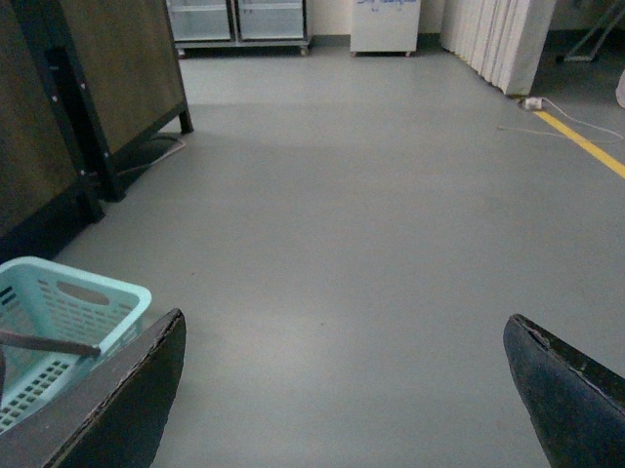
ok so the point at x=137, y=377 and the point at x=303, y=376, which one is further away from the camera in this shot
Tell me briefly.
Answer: The more distant is the point at x=303, y=376.
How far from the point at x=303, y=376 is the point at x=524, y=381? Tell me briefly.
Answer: The distance is about 66.1 centimeters.
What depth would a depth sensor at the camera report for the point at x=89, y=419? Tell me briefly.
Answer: 6.3 centimeters, roughly.
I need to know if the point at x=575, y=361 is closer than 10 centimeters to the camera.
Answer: yes
